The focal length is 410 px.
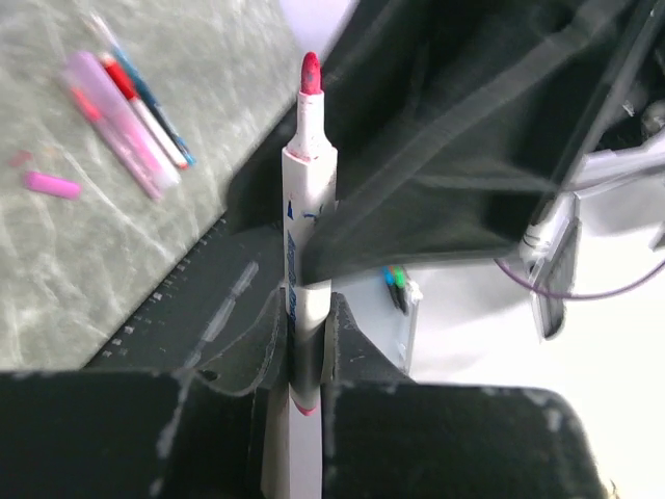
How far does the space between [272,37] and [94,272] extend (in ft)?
1.588

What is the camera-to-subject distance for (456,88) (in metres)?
0.094

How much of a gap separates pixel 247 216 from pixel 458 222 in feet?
0.202

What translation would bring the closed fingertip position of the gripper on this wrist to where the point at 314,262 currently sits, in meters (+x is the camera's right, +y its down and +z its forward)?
(0.002, -0.015, -0.061)

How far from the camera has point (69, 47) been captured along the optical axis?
0.312 meters

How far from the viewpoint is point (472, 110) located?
92mm

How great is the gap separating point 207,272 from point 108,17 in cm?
24.1

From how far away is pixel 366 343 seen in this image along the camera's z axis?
0.310ft

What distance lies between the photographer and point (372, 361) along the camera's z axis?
0.084m

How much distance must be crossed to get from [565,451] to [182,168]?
0.410 metres

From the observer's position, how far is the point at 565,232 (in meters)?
0.657

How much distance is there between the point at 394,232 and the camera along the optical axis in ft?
0.330

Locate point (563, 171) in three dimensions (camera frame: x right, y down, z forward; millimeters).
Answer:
(65, -23, 113)

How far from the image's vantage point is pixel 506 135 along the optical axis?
0.369 feet

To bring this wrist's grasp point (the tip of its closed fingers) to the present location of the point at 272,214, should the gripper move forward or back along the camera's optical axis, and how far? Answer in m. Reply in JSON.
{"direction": "back", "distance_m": 0.038}

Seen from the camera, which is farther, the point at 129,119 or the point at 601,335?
the point at 601,335

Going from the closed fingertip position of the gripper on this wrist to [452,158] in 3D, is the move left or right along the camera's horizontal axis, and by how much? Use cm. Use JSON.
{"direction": "right", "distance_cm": 3.6}

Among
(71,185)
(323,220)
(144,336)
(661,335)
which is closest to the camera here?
(323,220)

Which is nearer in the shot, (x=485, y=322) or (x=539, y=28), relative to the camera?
(x=539, y=28)

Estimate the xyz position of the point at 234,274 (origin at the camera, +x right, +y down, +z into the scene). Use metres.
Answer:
(-0.103, 0.024, 0.432)

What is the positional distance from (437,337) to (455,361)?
0.390ft

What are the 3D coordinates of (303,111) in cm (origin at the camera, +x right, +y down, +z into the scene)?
(-0.6, -2.9, 8.3)

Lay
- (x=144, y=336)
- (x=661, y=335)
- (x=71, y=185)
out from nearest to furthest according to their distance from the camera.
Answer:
(x=71, y=185) → (x=144, y=336) → (x=661, y=335)

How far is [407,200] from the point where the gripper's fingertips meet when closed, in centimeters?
6.5

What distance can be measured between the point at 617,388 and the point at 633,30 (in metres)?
1.407

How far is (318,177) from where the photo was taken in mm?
88

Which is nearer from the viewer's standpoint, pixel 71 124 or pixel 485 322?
pixel 71 124
